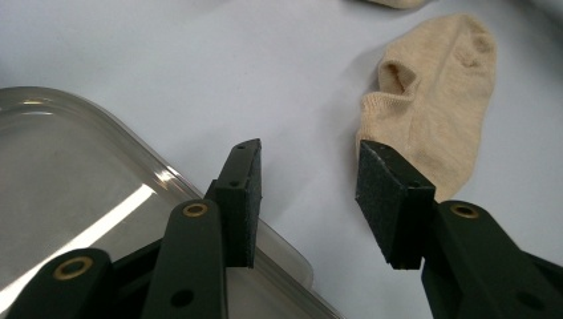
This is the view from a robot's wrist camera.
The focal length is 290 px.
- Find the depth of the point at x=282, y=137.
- Approximately 139 mm.
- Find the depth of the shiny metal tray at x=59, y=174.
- Approximately 104 mm.
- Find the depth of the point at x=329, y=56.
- Approximately 168 mm.
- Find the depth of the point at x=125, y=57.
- Approximately 130 mm.
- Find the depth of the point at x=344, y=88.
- Approximately 162 mm.
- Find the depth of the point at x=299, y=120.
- Approximately 145 mm.
